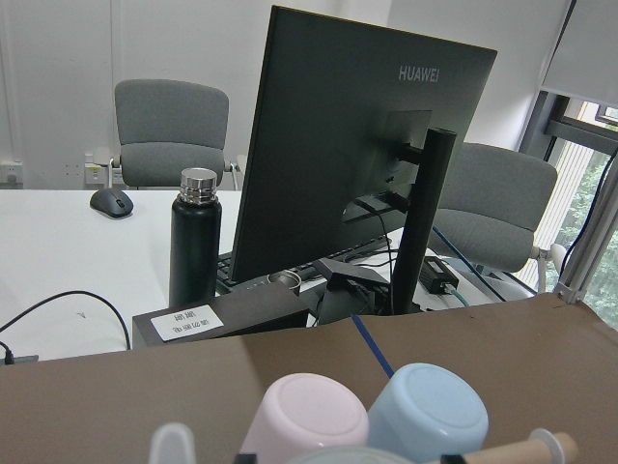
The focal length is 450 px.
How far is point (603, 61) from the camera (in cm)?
190.0
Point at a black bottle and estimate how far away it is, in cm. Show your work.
Position in the image: (196, 208)
Edges: (171, 236), (218, 239)
Span in the image = sqrt((218 - 171)**2 + (239 - 236)**2) = 47 px
Actual span ~ 6.6 cm
Distance = focal length * actual span / span in the image = 450 * 6.6 / 47 = 63.2 cm
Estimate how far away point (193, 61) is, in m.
2.150
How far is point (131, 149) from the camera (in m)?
1.773
